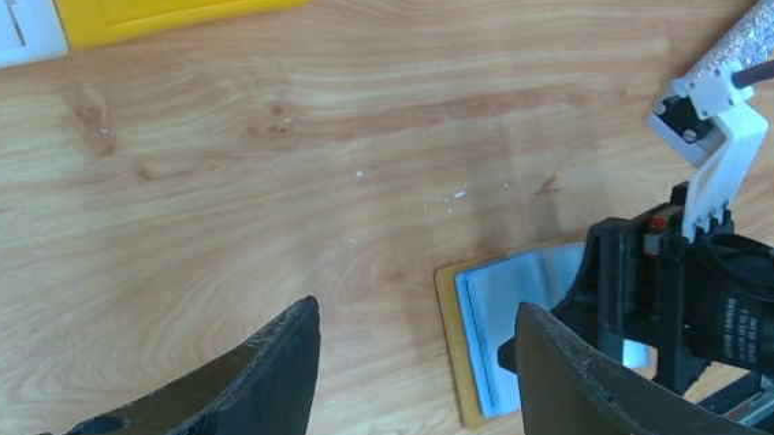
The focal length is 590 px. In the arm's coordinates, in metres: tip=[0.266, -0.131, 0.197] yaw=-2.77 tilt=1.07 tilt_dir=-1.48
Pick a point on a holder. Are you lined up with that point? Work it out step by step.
Holder: at (449, 322)
Where the gripper would land if lowered straight down: (254, 307)
Error right in the image ≈ 0.121 m
Error up in the image ≈ -0.007 m
Image right, in the arm's axes = (cos(yaw), sin(yaw)) = (cos(-2.77), sin(-2.77)) = (-0.932, -0.363)
Image up, in the arm's axes = (-sin(yaw), cos(yaw)) = (0.363, -0.932)
Move = error right · image right + error up · image up = 0.121 · (-0.932, -0.363) + (-0.007) · (0.363, -0.932) = (-0.115, -0.037) m
Goal = tip + move = (0.266, -0.131) + (-0.115, -0.037) = (0.151, -0.168) m
Distance to move = √((-0.115)² + (-0.037)²) = 0.121 m
Lined up (within 0.02 m)? 0.121 ≥ 0.02, so no
